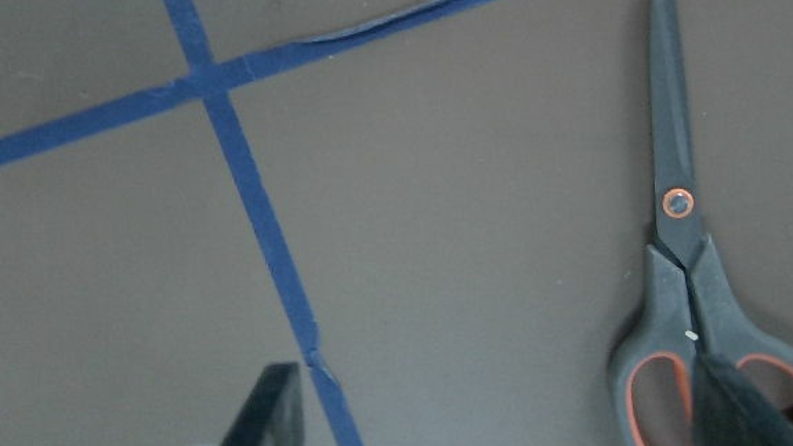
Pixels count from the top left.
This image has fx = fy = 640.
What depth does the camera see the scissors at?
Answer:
23.2 cm
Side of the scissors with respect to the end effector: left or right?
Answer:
right
